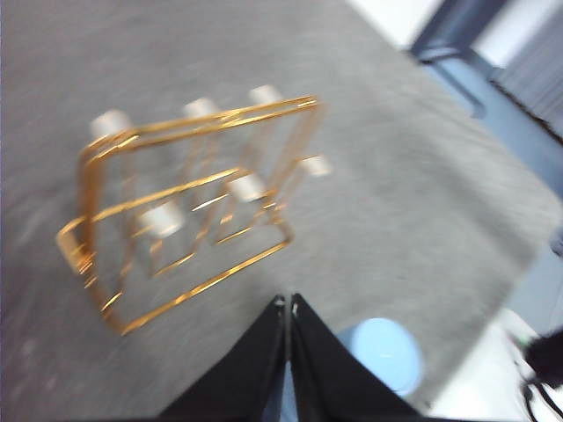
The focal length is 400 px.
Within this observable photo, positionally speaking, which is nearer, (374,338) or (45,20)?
(374,338)

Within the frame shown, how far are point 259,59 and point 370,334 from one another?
593 mm

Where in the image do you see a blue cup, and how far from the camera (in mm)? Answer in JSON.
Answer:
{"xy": [384, 352], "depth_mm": 300}

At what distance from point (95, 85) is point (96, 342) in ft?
1.176

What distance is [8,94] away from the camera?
487 mm

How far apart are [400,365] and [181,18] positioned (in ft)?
2.278

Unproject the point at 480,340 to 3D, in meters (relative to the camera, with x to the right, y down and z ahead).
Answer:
(0.255, 0.172, 0.533)

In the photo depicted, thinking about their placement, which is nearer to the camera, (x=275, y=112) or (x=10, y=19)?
(x=275, y=112)

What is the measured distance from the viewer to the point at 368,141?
0.718m

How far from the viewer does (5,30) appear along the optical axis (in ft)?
1.796

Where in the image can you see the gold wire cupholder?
(189,207)

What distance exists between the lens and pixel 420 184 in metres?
0.698

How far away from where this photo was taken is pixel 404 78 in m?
0.919

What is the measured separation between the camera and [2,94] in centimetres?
48.3

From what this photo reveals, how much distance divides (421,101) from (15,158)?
0.766 meters

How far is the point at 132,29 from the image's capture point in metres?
0.656

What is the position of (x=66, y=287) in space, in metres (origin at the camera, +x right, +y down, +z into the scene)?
(-0.210, 0.073, 0.380)

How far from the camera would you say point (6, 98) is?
0.482 metres

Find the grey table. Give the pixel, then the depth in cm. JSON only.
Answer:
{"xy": [422, 176], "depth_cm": 71.7}

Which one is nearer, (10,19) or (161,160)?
(161,160)
